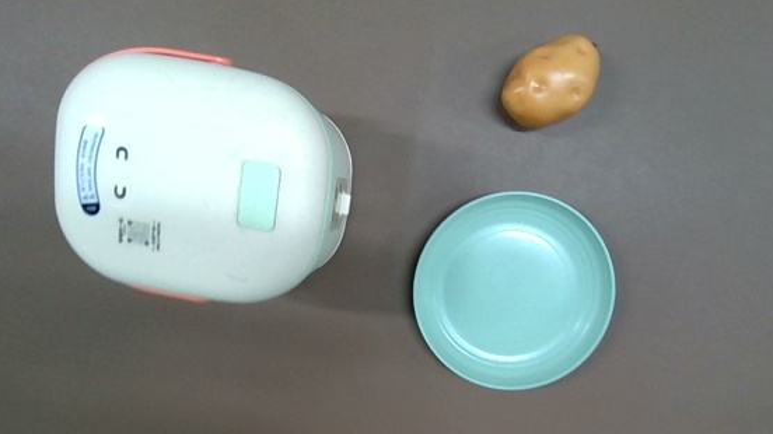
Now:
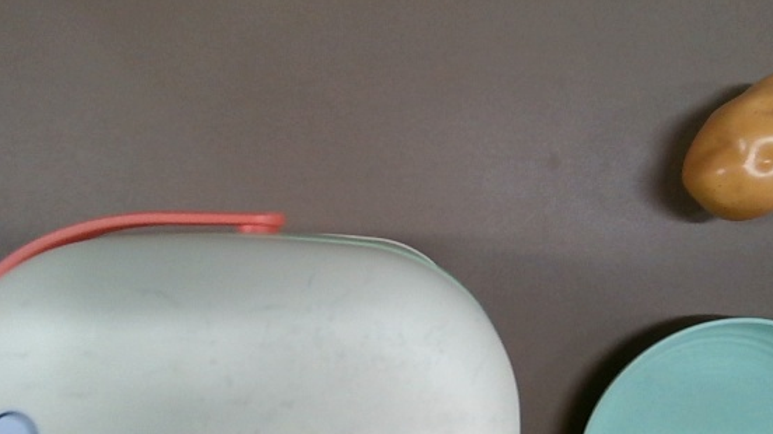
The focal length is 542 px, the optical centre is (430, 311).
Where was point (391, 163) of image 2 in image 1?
[325, 65]
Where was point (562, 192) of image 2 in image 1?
[430, 98]
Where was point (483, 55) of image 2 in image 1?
[390, 3]
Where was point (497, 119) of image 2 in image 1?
[394, 46]
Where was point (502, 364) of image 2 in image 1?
[318, 136]
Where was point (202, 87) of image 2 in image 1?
[213, 1]
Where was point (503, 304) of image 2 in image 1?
[386, 167]
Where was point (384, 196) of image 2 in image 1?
[318, 86]
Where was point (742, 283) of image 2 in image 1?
[544, 176]
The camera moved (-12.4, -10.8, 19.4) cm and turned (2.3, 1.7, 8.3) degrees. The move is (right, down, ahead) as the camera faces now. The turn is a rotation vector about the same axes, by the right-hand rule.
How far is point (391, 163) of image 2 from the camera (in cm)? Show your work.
In image 1: (325, 65)
Lens distortion: small
Without the rotation = (325, 65) rotated by (-2.3, -1.7, -8.3) degrees = (278, 108)
Disparity in x = 278 - 391 = -113 px
Pixels from centre = 278 - 430 = -152 px
Depth = (focal length × move right - pixels from centre × move ahead) / disparity = (542 × (-12.4) - (-152) × 19.4) / (-113) = (-6720.8 - (-2948.8)) / (-113) = -3772 / (-113) = 33.4 cm
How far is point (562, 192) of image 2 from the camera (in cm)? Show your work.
In image 1: (430, 98)
Lens distortion: small
Without the rotation = (430, 98) rotated by (-2.3, -1.7, -8.3) degrees = (385, 126)
Disparity in x = 385 - 562 = -177 px
Pixels from centre = 385 - 430 = -45 px
Depth = (focal length × move right - pixels from centre × move ahead) / disparity = (542 × (-12.4) - (-45) × 19.4) / (-177) = (-6720.8 - (-873)) / (-177) = -5847.8 / (-177) = 33.0 cm
